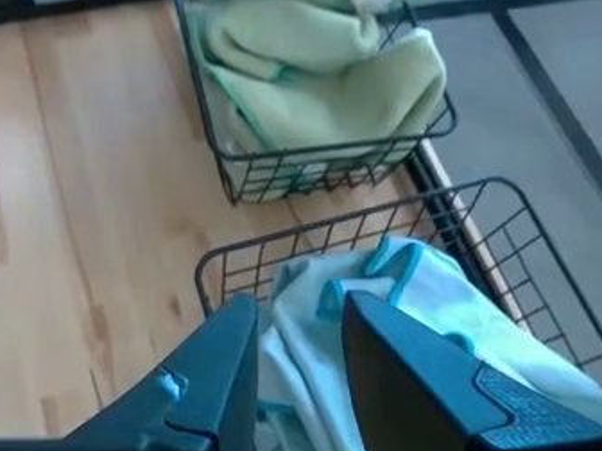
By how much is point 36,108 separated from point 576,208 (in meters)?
1.58

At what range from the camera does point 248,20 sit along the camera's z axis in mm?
514

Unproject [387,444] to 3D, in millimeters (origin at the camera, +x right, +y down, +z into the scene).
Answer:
(12, 32, 85)

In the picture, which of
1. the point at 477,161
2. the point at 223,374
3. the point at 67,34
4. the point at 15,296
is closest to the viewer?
the point at 223,374

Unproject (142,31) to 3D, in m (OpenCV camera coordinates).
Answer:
(-0.182, -0.222, 0.654)

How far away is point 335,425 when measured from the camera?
37.7 centimetres

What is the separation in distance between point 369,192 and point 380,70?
14.8 centimetres

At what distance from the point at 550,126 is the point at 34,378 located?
5.842ft

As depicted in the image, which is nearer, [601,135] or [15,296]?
[15,296]

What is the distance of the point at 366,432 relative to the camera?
0.311ft

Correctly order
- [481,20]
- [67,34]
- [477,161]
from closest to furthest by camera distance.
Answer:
[67,34] < [477,161] < [481,20]

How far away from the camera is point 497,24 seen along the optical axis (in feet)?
6.71

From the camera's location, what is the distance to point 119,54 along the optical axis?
63.3cm

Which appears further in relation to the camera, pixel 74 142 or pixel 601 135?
pixel 601 135

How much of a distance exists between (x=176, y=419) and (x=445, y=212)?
0.57 m

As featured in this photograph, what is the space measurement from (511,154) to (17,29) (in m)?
1.50

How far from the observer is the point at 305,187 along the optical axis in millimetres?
580

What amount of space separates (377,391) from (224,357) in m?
0.03

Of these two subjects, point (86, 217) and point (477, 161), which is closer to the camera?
point (86, 217)

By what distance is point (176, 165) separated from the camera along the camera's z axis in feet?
1.92

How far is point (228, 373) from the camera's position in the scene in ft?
0.23

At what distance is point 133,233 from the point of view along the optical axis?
543 mm

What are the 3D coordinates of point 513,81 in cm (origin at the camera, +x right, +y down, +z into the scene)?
(68.2, -46.6, 193.5)
